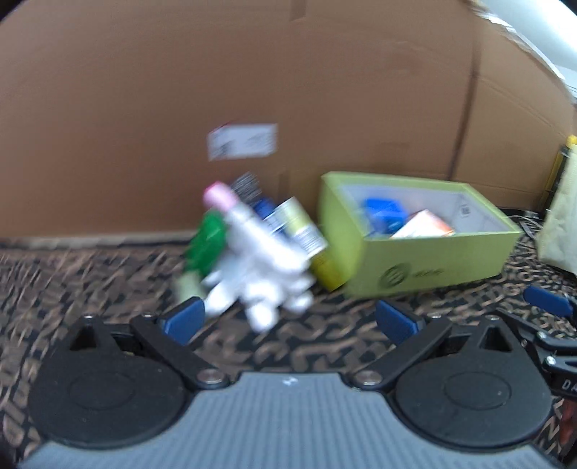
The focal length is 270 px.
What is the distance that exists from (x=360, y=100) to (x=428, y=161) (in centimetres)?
17.9

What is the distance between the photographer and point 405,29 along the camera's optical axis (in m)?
0.279

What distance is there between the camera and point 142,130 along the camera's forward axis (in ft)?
0.948

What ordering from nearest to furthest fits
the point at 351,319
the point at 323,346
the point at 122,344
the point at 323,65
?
the point at 122,344 → the point at 323,346 → the point at 351,319 → the point at 323,65

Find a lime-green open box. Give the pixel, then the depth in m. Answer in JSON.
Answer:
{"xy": [432, 260], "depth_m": 0.279}

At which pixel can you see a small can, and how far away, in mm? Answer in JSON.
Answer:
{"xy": [296, 225], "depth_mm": 313}

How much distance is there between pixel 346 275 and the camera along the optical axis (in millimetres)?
304

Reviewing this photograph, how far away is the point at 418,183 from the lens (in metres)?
0.399

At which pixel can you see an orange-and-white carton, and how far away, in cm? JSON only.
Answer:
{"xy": [424, 225], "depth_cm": 34.4}

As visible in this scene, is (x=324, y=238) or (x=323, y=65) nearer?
(x=323, y=65)

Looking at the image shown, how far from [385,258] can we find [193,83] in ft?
0.984

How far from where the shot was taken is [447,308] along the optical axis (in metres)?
0.285

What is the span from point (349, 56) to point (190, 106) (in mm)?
218

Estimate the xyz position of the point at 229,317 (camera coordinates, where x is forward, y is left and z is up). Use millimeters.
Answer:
(259, 61, -84)

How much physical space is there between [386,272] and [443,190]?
9.61 inches

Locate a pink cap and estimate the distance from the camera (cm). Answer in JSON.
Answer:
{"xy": [220, 197], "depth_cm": 31.5}

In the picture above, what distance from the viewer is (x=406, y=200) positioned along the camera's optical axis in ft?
1.348

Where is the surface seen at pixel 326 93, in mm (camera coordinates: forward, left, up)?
(320, -49, 187)

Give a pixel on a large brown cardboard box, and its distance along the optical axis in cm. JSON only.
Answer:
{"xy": [252, 90], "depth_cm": 29.7}

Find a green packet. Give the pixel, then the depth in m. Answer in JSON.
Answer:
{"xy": [207, 241], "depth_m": 0.287}

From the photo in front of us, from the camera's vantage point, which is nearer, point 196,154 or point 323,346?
point 323,346

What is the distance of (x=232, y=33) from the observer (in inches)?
9.80

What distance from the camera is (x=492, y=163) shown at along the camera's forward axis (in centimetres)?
45.6
